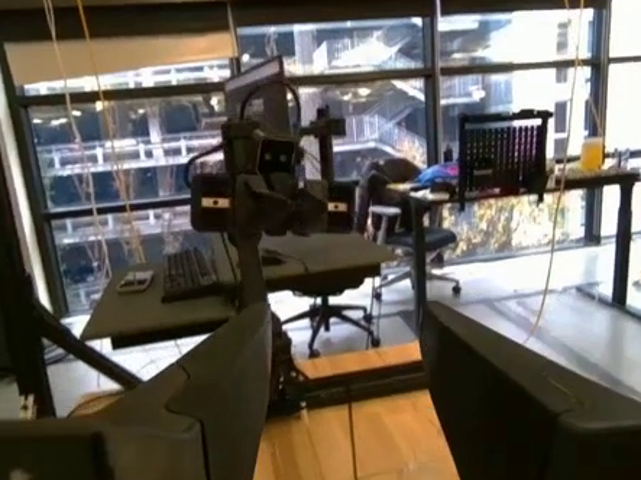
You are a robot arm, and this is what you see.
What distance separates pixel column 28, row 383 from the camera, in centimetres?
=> Maybe 72.9 centimetres.
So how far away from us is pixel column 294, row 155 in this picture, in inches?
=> Its depth is about 22.0 inches.
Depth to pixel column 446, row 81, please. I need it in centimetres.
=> I'd estimate 410.6 centimetres.
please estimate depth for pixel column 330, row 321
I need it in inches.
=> Close to 131.6 inches.
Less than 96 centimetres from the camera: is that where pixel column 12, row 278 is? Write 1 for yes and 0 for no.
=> 1
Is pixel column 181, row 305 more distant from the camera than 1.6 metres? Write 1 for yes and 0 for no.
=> 0
